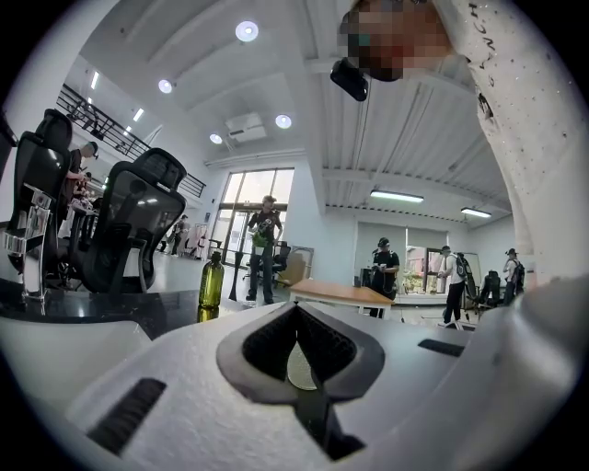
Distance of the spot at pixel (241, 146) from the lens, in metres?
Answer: 4.854 m
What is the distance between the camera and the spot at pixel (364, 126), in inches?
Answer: 61.1 in
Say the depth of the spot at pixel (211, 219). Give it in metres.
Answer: 4.984 m
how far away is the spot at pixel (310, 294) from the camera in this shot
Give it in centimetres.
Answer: 121.8 cm
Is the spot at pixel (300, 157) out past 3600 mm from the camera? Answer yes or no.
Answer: yes
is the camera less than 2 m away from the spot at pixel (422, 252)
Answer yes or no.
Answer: no
